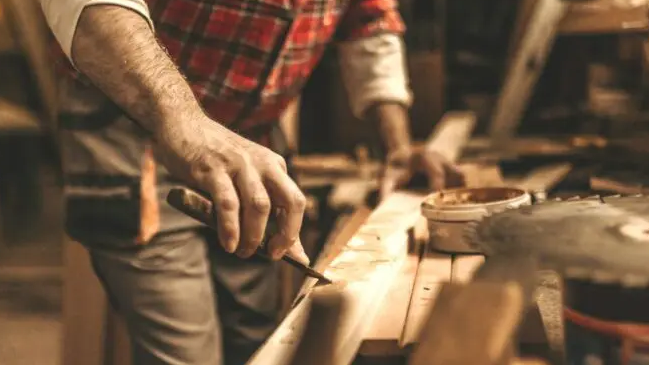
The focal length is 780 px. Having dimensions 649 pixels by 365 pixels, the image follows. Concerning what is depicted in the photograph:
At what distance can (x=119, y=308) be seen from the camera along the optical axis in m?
1.78

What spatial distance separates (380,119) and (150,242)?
782mm

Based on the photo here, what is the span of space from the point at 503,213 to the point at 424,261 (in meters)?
0.33

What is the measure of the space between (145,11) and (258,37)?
510mm

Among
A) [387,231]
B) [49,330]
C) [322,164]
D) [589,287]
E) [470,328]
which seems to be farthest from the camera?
[49,330]

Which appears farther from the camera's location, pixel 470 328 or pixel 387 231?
pixel 387 231

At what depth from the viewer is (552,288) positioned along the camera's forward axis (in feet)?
3.81

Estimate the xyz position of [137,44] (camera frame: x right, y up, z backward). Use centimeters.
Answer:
(-28, 21, -117)

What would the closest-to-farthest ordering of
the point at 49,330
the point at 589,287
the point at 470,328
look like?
the point at 470,328 < the point at 589,287 < the point at 49,330

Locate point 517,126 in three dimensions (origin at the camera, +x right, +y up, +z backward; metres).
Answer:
(0.93, 0.27, -3.75)

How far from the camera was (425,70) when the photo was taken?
403 centimetres

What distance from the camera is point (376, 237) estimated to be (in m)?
1.40

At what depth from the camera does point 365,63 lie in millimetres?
2173

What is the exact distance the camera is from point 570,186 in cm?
194

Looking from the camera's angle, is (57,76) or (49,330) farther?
(49,330)

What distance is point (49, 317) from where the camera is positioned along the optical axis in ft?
13.2

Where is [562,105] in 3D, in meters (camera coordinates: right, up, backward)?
(1.38, 0.45, -4.49)

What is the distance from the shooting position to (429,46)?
485cm

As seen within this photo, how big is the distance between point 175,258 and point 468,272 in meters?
0.75

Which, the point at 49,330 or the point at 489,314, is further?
the point at 49,330

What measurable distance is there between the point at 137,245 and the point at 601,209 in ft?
3.38

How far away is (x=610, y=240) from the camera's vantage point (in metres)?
0.83

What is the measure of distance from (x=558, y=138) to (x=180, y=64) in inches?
72.3
